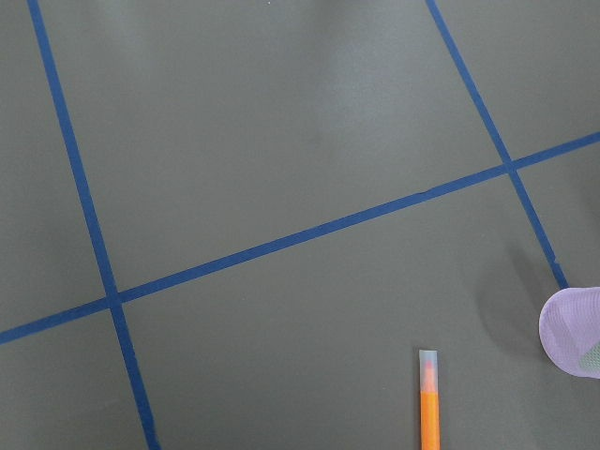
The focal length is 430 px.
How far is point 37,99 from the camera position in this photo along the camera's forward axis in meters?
0.415

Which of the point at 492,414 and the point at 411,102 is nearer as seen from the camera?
the point at 492,414

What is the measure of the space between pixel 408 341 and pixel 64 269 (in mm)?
316

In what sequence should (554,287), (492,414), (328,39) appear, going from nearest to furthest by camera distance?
(492,414)
(554,287)
(328,39)

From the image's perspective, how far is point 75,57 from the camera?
1.400 feet

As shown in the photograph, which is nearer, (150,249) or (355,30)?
(150,249)

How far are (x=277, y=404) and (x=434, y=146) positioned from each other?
290 mm

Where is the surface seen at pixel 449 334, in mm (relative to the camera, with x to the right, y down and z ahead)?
(139, 100, 404)

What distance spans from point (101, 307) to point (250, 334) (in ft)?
0.435

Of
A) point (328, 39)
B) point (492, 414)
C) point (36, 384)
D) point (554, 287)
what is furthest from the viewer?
point (328, 39)

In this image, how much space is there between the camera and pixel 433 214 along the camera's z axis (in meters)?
0.427

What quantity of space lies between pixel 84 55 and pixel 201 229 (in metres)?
0.210

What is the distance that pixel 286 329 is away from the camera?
1.287ft

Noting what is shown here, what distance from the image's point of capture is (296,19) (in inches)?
17.98

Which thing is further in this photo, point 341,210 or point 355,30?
point 355,30

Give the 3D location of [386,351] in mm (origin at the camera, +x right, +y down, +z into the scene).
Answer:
(79, 113, 396)

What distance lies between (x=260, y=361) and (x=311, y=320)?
0.191 feet

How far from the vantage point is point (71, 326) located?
0.377 metres

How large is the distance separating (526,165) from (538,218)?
5.6 centimetres

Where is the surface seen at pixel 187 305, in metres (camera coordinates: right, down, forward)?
(-0.100, 0.070, 0.389)

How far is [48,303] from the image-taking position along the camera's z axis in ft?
1.244

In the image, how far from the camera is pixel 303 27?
45.5 centimetres

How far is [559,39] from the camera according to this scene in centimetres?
48.1
